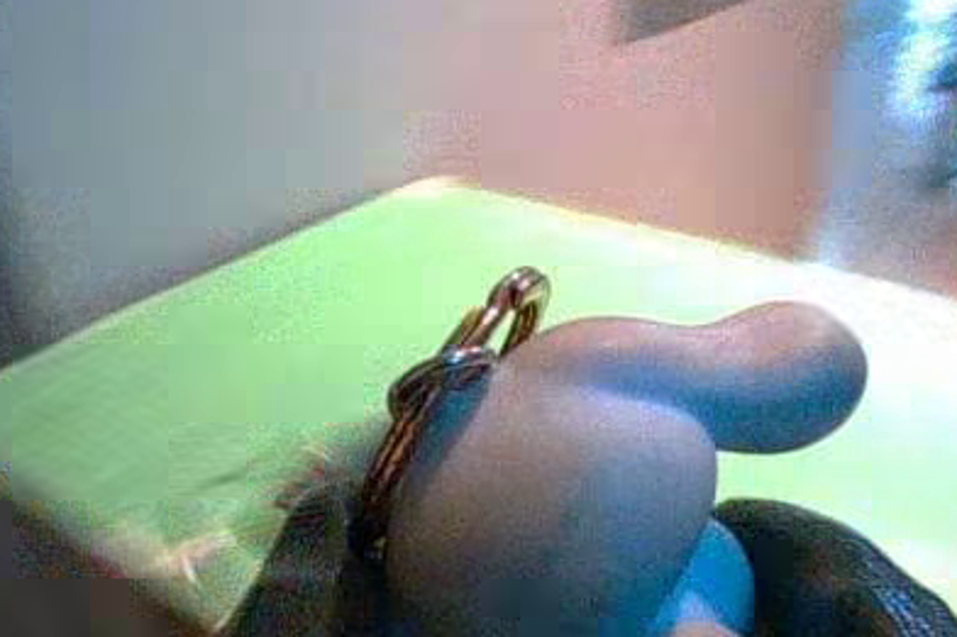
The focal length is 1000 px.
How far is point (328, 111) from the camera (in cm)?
79.4
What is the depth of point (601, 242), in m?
0.753
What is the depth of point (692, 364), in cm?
8.4
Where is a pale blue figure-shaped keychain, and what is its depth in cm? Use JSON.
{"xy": [538, 499], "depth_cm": 7.8}
